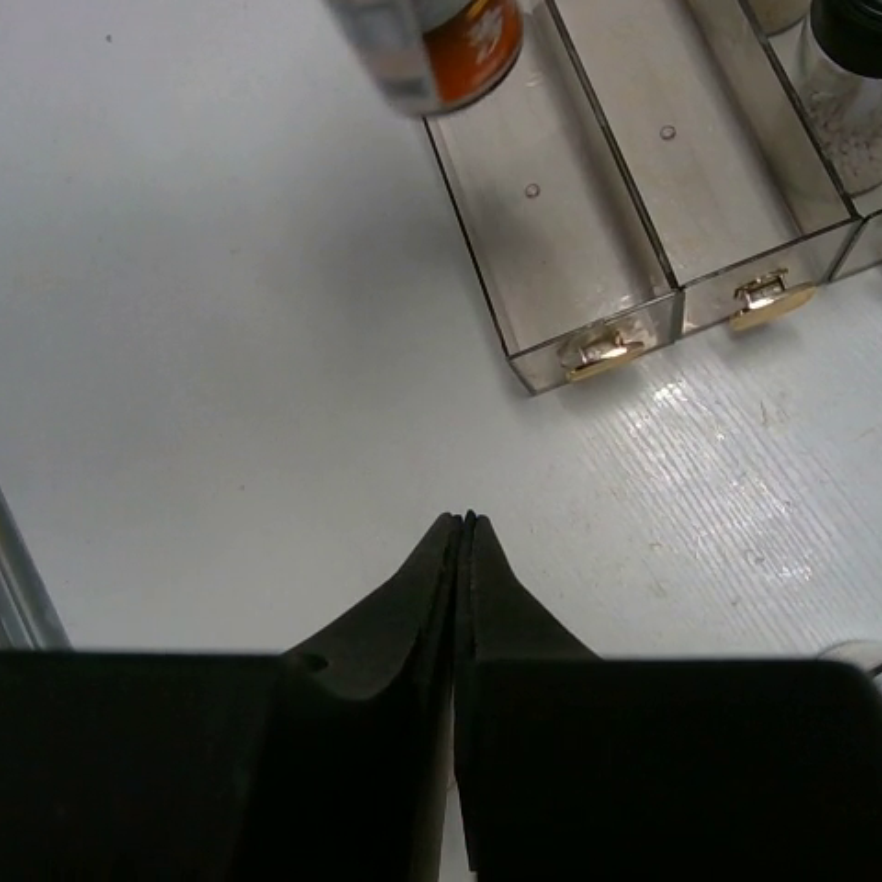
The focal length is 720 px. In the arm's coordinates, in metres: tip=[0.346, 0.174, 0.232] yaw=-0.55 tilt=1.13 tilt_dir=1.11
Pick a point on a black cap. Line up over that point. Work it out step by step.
Black cap: at (881, 65)
Going straight down, the gripper lands at: (564, 584)
Error right in the picture ~ 0.136 m
Error up in the picture ~ 0.191 m
Picture right, in the arm's axes = (cos(yaw), sin(yaw)) = (cos(-0.55), sin(-0.55)) = (0.853, -0.523)
Picture up, in the arm's axes = (-sin(yaw), cos(yaw)) = (0.523, 0.853)
Move = error right * picture right + error up * picture up = 0.136 * (0.853, -0.523) + 0.191 * (0.523, 0.853) = (0.216, 0.092) m
New position = tip + move = (0.346, 0.174) + (0.216, 0.092) = (0.562, 0.266) m
Distance to move = sqrt(0.216**2 + 0.092**2) = 0.235 m
Lined up before the move (within 0.02 m)? 0.235 >= 0.02, so no
